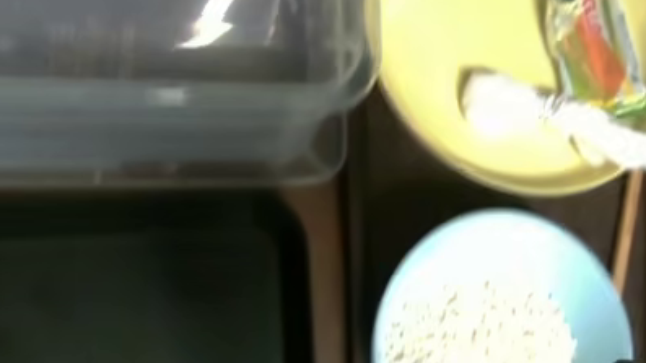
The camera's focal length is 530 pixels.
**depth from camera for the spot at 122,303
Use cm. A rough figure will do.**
~25 centimetres

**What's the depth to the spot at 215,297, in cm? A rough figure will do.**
~25 centimetres

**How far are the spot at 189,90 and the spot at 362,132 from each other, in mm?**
~127 millimetres

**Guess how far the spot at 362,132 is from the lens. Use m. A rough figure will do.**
~0.28 metres

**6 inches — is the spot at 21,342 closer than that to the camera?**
nope

